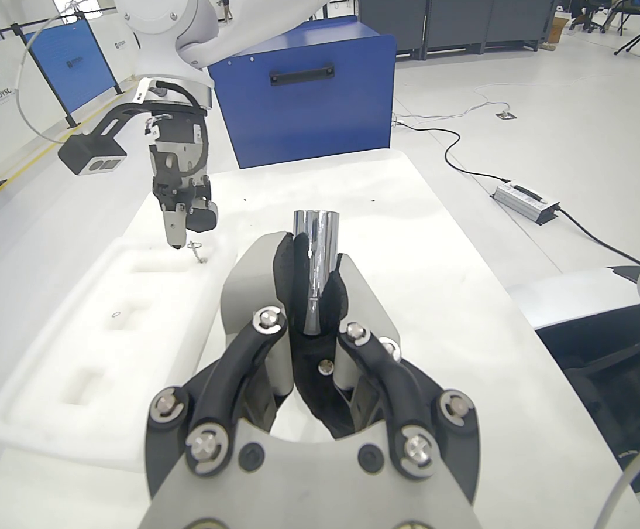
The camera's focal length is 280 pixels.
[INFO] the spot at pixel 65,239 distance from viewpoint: 160.7 centimeters
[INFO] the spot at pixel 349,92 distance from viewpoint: 62.5 centimeters
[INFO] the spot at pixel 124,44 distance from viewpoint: 441.3 centimeters
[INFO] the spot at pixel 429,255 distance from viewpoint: 40.3 centimeters
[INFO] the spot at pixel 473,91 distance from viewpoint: 262.2 centimeters
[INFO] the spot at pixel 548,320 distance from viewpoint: 58.6 centimeters
